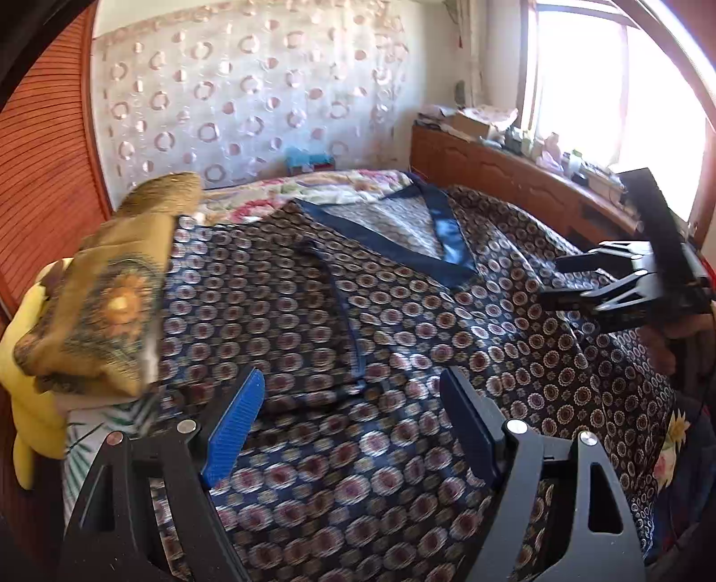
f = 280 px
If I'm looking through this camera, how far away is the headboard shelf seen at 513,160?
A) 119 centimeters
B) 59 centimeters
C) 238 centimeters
A) 119 centimeters

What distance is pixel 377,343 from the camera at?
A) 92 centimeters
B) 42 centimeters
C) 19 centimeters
C) 19 centimeters

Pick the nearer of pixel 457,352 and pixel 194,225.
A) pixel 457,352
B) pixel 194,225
A) pixel 457,352

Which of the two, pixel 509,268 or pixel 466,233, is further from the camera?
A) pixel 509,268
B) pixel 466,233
B) pixel 466,233

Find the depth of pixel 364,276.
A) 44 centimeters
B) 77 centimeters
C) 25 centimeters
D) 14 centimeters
C) 25 centimeters

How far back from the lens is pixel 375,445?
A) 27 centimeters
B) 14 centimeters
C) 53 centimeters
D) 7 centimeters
B) 14 centimeters

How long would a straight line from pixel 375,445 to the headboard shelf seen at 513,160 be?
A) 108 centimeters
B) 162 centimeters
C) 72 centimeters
B) 162 centimeters

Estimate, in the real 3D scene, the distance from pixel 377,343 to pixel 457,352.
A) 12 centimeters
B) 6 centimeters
B) 6 centimeters

